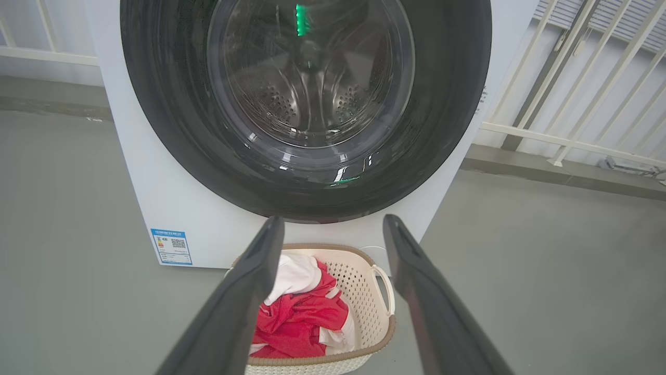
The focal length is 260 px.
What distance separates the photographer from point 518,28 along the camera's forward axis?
34.0 centimetres

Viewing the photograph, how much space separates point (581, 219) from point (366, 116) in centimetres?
168.6

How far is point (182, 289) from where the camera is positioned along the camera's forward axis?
1.790 feet

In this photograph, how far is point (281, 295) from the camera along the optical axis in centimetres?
50.7

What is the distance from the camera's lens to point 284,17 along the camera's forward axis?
1.191 ft

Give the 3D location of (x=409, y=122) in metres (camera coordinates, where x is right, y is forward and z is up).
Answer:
(0.131, 0.439, 0.135)

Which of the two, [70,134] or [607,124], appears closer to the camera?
[70,134]

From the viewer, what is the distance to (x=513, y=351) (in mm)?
634

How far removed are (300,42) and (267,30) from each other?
0.052m

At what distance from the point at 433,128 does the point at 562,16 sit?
1.593 m

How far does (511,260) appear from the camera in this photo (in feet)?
3.100

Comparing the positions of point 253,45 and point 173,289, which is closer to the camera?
point 253,45

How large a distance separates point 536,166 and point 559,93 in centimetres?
45.6

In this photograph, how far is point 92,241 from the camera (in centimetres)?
56.5

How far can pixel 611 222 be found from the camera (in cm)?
145.5

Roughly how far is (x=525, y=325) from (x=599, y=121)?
167.3cm

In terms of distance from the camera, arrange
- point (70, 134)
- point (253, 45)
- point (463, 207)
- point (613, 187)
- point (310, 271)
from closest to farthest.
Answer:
point (253, 45)
point (310, 271)
point (70, 134)
point (463, 207)
point (613, 187)

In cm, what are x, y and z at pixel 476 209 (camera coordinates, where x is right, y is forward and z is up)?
(67.5, 118.2, -4.6)

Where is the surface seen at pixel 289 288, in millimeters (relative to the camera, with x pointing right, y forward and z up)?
(-90, 505, -179)

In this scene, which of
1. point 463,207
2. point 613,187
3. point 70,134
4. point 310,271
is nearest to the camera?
point 310,271

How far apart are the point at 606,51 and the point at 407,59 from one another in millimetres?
1826

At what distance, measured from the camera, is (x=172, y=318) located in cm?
49.3

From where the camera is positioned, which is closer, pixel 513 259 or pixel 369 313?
pixel 369 313
